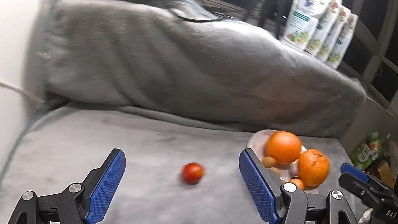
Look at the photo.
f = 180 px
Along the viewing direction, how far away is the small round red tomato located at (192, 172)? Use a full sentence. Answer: Looking through the camera, the small round red tomato located at (192, 172) is about 24 centimetres away.
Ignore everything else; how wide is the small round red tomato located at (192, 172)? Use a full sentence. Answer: For the small round red tomato located at (192, 172), the width is 3 centimetres.
